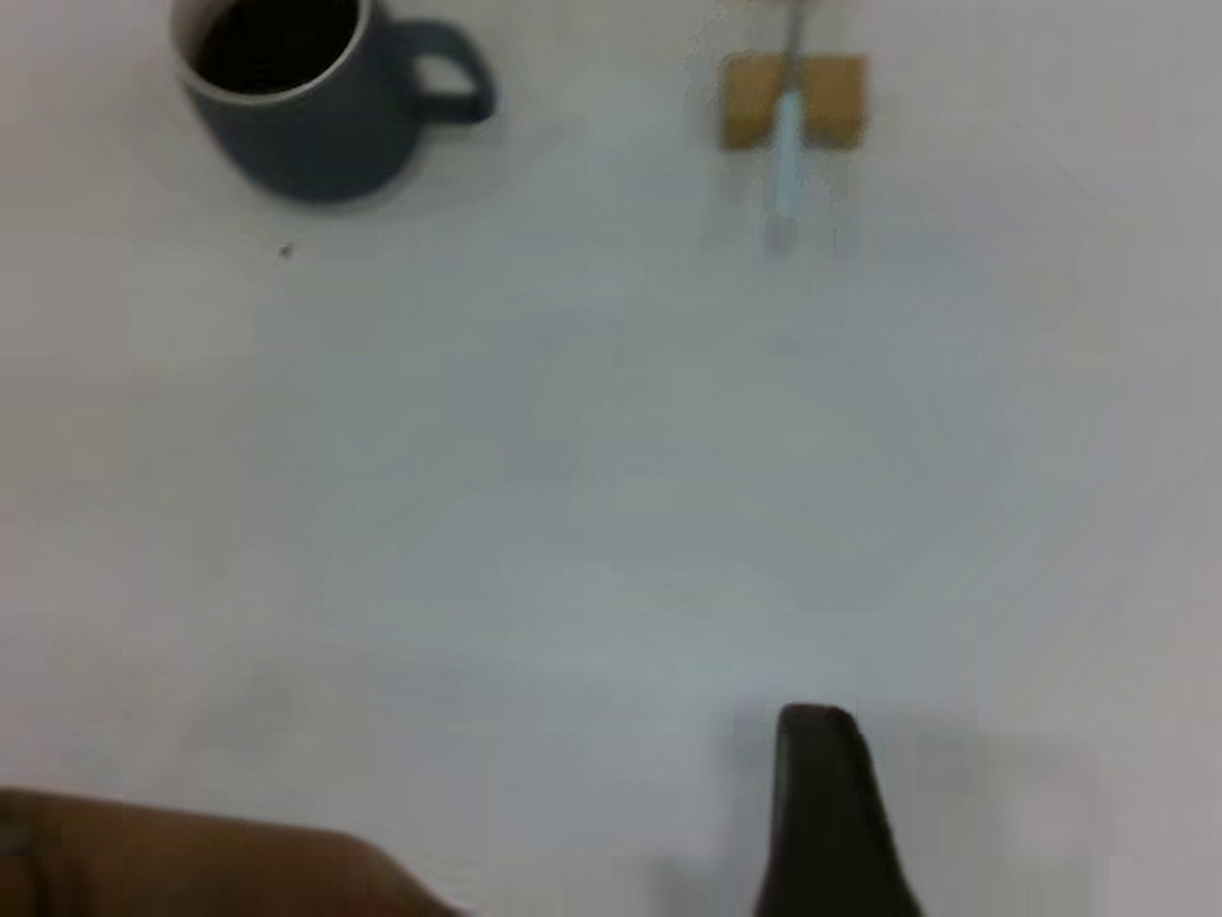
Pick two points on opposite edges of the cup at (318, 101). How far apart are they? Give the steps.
Physical size ≈ 12.6 cm
Edges: (189, 101), (495, 101)
Size in pixels = 495 − 189 = 306 px
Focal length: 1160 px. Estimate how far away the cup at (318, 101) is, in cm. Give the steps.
Depth = focal length × physical size / size in pixels = 1160 × 12.6 / 306 = 47.8 cm
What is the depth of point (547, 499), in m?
0.487
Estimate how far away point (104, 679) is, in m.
0.478
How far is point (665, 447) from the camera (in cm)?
49.0
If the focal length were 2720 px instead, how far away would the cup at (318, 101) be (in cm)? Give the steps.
Depth = focal length × physical size / size in pixels = 2720 × 12.6 / 306 = 112.0 cm
